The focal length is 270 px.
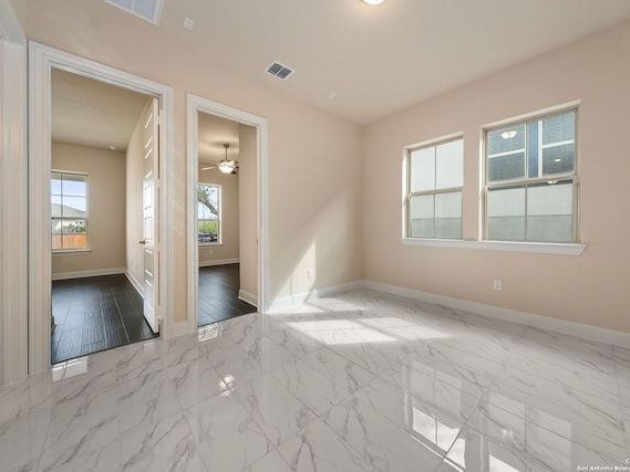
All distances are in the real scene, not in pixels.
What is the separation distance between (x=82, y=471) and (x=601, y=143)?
14.8 ft

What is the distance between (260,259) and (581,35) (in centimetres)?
411

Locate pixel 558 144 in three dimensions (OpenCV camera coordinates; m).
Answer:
(2.66, -1.00, 2.90)

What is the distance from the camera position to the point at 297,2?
7.39 ft

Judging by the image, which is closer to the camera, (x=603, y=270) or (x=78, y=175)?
(x=603, y=270)

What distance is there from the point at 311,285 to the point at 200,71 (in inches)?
120

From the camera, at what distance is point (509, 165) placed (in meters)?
3.23

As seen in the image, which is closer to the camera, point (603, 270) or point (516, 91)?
point (603, 270)

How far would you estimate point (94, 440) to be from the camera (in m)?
1.42

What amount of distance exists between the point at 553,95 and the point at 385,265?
9.59 ft

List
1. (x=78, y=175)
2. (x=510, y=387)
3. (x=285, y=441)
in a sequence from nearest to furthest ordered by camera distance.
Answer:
(x=285, y=441) < (x=510, y=387) < (x=78, y=175)

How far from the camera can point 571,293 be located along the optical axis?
273 centimetres

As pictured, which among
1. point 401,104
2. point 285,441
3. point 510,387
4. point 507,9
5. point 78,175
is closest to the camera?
point 285,441

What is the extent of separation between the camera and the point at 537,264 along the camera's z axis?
294 centimetres

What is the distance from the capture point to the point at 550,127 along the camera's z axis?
2942mm

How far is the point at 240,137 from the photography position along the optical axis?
4172mm

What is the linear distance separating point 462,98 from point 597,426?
11.5 ft

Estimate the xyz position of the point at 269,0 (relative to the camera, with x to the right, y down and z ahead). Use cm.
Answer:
(-38, -197, 223)

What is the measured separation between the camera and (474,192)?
11.2 ft

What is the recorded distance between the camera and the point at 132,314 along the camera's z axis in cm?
345

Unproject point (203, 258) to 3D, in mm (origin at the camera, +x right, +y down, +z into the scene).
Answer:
(-3244, 644, 7769)

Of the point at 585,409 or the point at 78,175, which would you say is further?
the point at 78,175

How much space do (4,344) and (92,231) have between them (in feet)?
17.8
